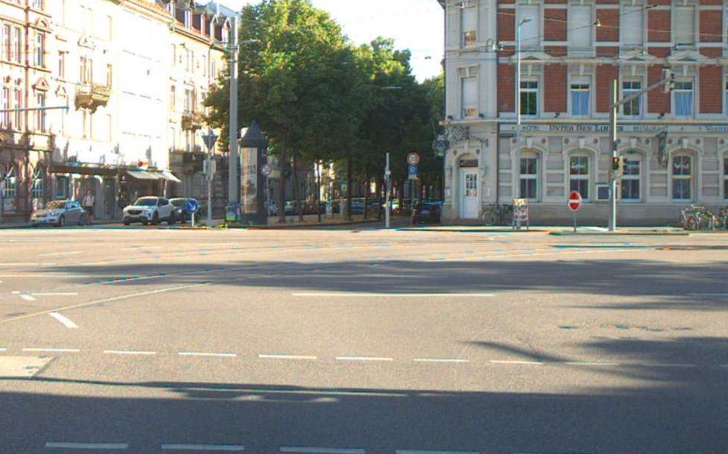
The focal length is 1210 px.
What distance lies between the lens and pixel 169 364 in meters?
9.90

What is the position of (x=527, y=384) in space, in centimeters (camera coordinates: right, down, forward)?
(128, 118, 972)

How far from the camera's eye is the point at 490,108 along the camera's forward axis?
192 feet

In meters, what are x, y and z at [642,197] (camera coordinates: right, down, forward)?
(13.36, -1.35, 59.81)

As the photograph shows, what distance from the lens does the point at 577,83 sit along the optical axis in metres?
59.5

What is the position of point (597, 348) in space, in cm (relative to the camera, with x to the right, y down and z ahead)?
(224, 112, 1199)

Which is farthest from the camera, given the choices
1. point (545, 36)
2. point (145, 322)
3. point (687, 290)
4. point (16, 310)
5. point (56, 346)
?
point (545, 36)

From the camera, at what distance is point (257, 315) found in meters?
14.0

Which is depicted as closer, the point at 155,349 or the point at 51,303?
the point at 155,349

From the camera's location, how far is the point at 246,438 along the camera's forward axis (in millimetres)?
7353

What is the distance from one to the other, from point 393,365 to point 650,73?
2029 inches

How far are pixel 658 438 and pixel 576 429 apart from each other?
20.7 inches

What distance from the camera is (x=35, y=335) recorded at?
11487 millimetres

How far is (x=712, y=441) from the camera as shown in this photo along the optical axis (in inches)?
309

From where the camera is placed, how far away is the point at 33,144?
236 ft

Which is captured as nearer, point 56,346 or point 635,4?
point 56,346

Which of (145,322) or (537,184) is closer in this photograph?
(145,322)

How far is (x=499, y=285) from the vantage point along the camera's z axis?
1881cm

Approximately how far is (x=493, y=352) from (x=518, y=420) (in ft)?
10.6

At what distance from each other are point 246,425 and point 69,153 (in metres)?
72.1

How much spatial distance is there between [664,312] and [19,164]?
6050 cm

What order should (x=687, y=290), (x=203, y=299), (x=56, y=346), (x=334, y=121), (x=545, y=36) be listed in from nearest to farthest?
(x=56, y=346)
(x=203, y=299)
(x=687, y=290)
(x=545, y=36)
(x=334, y=121)

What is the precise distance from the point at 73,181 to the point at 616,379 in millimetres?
70991
